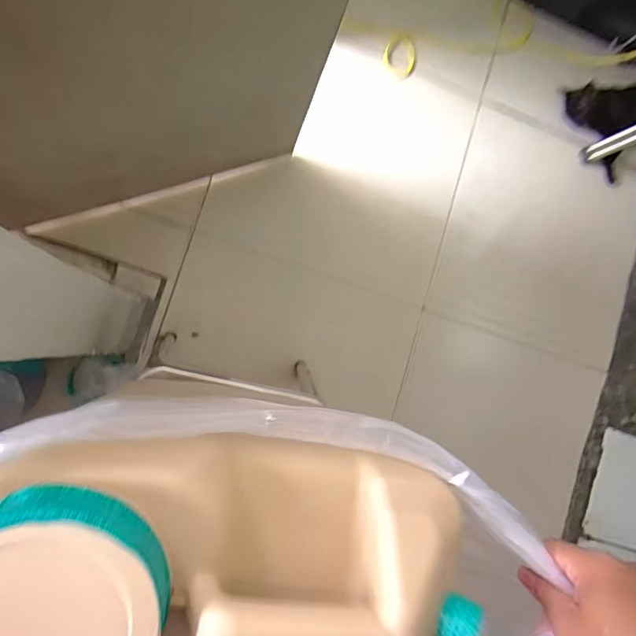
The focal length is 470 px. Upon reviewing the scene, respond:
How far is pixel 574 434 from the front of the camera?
1329mm

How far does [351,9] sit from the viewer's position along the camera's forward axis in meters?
1.14

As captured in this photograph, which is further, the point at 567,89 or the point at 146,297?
the point at 567,89

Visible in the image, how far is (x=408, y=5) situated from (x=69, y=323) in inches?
43.08

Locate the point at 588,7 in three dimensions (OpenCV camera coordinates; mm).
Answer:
(680, -781, 1179)

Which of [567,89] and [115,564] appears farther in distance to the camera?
[567,89]

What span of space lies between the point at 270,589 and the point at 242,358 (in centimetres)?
87.5

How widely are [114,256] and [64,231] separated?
114 mm

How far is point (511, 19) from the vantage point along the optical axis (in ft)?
4.23

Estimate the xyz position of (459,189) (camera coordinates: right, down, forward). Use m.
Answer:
(0.376, -0.343, 1.248)

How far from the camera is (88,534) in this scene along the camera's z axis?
23.1cm

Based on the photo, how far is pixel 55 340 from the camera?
593 millimetres

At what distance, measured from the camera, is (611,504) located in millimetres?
1383

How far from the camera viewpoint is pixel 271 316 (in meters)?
1.21

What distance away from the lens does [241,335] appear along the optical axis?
1170 mm

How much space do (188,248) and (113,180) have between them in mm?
219

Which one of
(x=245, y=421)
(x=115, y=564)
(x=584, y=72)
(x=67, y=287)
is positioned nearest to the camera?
(x=115, y=564)

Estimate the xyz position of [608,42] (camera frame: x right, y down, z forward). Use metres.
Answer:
(0.819, -0.777, 1.323)

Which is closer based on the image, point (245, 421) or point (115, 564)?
point (115, 564)

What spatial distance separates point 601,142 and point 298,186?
0.84 meters

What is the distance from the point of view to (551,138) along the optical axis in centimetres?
131.2

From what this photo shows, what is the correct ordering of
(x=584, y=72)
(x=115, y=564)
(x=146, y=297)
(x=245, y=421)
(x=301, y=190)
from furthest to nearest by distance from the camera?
1. (x=584, y=72)
2. (x=301, y=190)
3. (x=146, y=297)
4. (x=245, y=421)
5. (x=115, y=564)

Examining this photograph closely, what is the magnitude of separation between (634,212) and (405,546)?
4.711 feet
